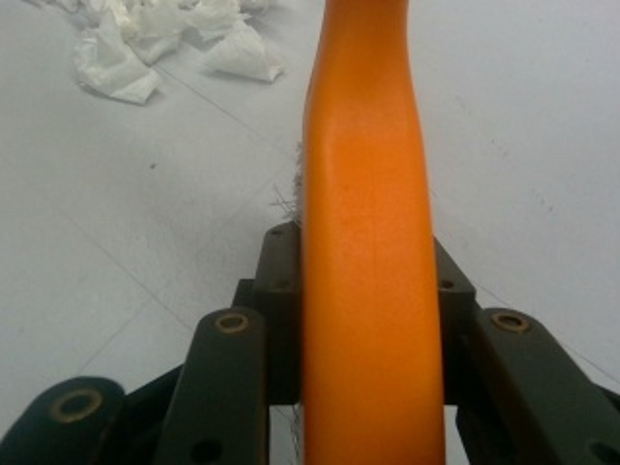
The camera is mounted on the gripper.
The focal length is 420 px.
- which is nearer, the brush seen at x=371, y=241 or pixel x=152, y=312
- The brush seen at x=371, y=241.
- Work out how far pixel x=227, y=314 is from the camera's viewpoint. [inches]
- 3.0 inches.
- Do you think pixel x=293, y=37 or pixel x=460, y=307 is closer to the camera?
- Pixel x=460, y=307.
